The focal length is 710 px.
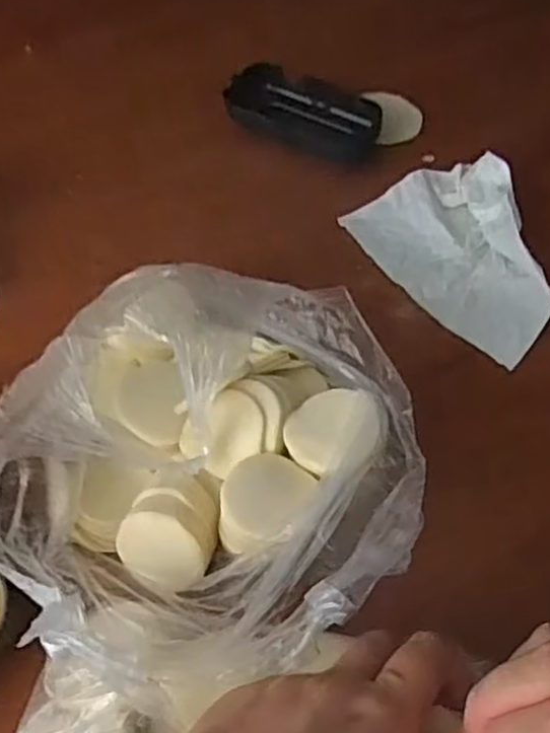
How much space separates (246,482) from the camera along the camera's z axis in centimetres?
34.5

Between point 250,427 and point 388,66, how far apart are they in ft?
1.27

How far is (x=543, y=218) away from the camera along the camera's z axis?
0.52 meters

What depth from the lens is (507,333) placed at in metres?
0.45

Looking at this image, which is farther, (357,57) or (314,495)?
(357,57)

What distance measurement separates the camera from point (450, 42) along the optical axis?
25.46 inches

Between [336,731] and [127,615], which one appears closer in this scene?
[336,731]

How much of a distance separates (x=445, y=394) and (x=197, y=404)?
16.8cm

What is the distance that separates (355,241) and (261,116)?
0.399 ft

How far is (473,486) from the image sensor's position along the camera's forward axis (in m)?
0.41

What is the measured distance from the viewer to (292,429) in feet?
1.18

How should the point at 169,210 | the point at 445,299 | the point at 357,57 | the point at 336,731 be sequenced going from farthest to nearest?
the point at 357,57 → the point at 169,210 → the point at 445,299 → the point at 336,731

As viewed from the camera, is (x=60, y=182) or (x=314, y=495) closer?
(x=314, y=495)

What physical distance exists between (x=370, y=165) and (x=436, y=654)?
39.8cm

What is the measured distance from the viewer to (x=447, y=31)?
65.4 cm

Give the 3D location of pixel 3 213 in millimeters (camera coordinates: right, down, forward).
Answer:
(-171, -89, 557)

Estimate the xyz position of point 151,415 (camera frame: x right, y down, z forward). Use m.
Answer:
(-0.064, 0.031, 0.411)

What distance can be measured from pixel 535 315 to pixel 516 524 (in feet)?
0.46

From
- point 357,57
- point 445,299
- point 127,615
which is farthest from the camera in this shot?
point 357,57

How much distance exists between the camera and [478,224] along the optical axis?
1.644ft

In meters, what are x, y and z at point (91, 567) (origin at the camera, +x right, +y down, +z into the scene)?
(-0.090, 0.103, 0.365)

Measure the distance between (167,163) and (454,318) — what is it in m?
0.24

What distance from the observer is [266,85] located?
1.926ft
